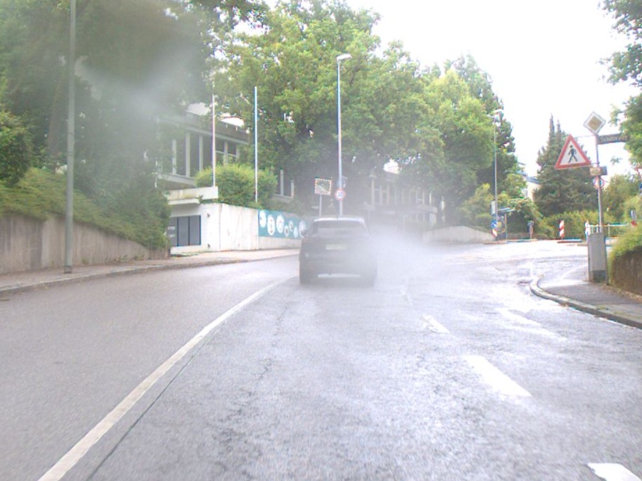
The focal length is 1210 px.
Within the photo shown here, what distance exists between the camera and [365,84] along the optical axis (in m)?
71.9

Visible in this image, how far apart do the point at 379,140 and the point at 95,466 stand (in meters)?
69.7

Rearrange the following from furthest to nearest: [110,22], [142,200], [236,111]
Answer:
[236,111] > [142,200] > [110,22]

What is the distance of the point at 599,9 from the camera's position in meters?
21.6

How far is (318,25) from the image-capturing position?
247ft

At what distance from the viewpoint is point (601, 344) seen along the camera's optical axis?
50.7ft

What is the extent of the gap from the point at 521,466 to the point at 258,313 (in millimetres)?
12471

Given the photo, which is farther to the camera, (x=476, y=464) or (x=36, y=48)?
(x=36, y=48)

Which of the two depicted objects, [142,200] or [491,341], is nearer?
[491,341]

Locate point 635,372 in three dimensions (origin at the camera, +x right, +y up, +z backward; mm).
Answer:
(3244, -1299, -12451)

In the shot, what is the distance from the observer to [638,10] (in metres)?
22.5

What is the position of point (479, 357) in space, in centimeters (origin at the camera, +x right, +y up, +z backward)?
(177, -125, -1355)

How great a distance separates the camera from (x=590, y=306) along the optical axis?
21.5 meters

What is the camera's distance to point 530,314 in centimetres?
2011

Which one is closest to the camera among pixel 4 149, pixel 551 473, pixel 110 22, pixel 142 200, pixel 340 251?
pixel 551 473

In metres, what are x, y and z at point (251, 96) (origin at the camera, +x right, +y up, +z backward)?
(-4.27, 8.45, -74.06)

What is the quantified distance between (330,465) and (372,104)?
64.1 m

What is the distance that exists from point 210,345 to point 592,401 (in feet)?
18.8

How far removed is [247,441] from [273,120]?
6529cm

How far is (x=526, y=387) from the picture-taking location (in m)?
11.3

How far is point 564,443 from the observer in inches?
334

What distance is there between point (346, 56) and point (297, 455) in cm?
6494
